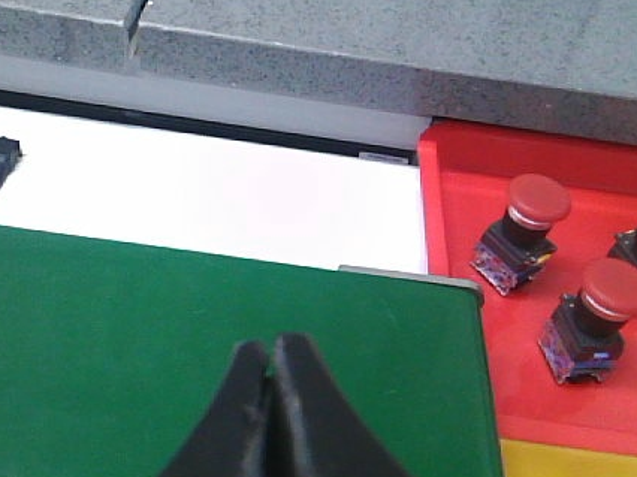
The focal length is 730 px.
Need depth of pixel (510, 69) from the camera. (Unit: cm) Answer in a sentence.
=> The estimated depth of pixel (510, 69) from the camera is 50.9 cm.
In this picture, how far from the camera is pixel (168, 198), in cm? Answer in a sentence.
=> The estimated depth of pixel (168, 198) from the camera is 51.1 cm.
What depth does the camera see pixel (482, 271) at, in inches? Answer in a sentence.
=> The distance between the lens and pixel (482, 271) is 19.5 in.
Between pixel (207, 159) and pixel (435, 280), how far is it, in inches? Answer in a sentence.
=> Measured point to point, pixel (435, 280) and pixel (207, 159) are 8.6 in apart.
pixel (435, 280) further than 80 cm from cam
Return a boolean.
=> false
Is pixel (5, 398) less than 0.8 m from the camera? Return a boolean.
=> true
